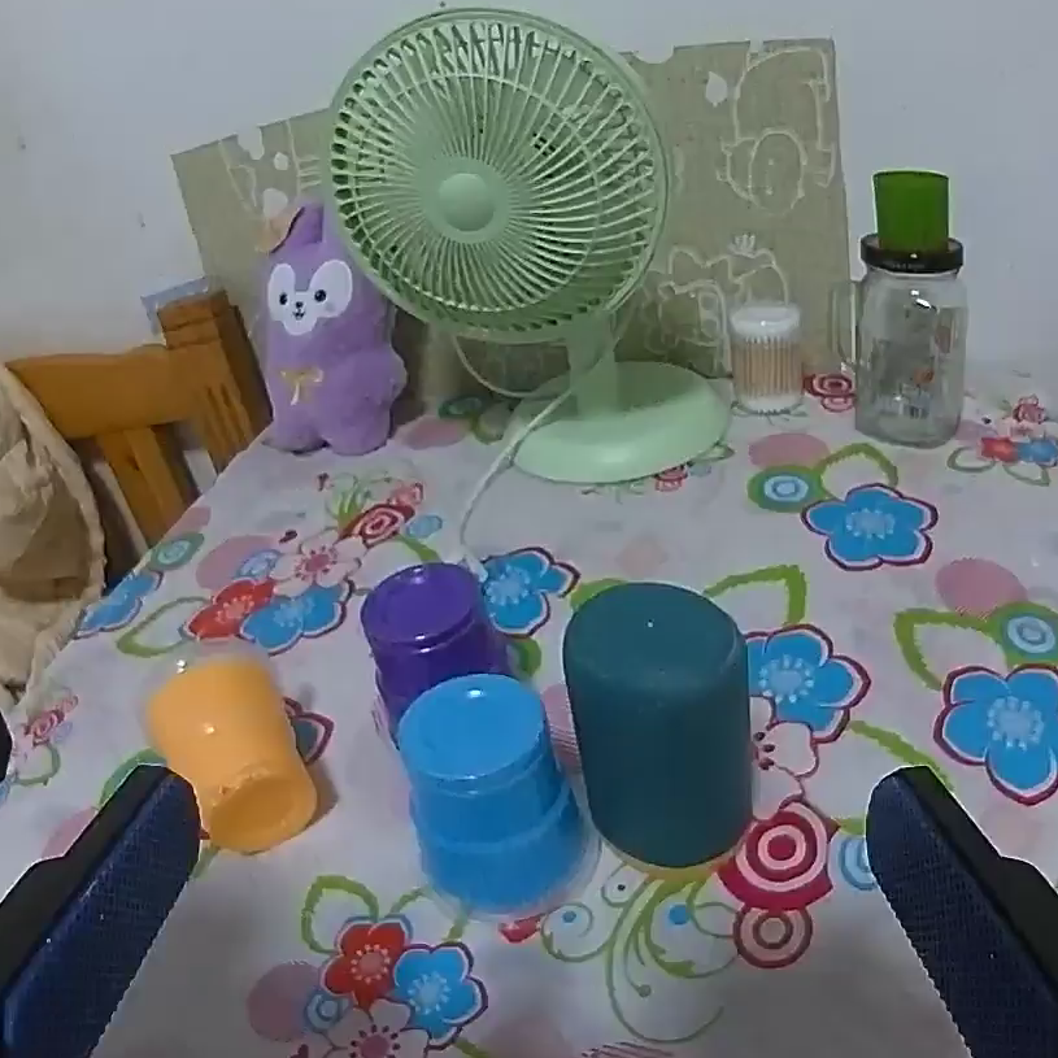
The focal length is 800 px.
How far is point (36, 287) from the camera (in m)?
0.761
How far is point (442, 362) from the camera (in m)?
0.723
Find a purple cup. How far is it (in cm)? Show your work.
Position in the image: (427, 626)
Edges: (374, 659), (485, 608)
Span in the image = sqrt((485 - 374)**2 + (659 - 608)**2) = 122 px
Real span ~ 5.1 cm
Distance from the camera = focal length * real span / span in the image = 800 * 5.1 / 122 = 33.4 cm
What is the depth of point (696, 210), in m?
0.597
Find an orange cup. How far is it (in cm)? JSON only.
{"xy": [218, 725], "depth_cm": 32.7}
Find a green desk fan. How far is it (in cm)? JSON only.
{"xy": [500, 174], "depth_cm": 40.6}
